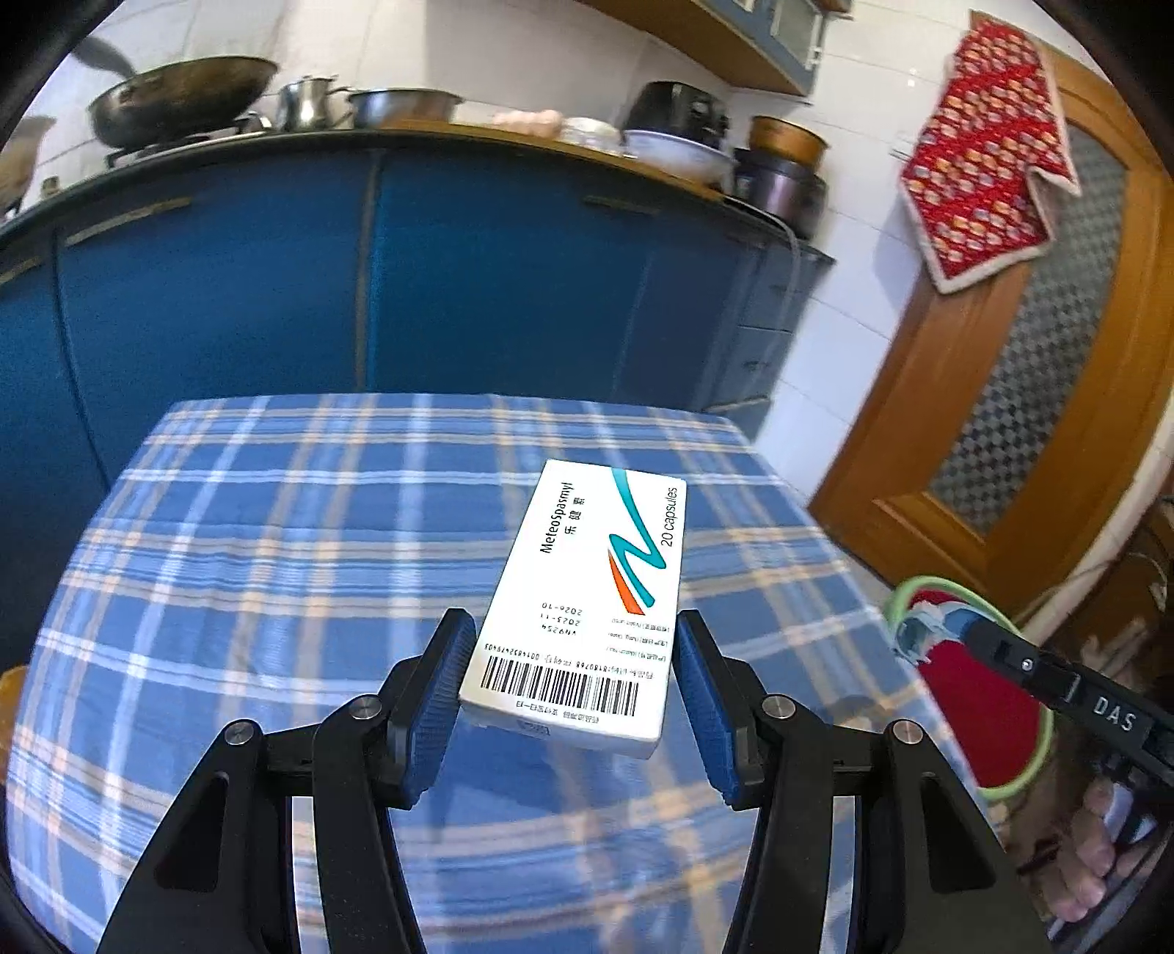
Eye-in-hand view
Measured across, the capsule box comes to 1.9 inches.
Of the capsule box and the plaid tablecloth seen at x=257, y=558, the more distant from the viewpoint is the plaid tablecloth.
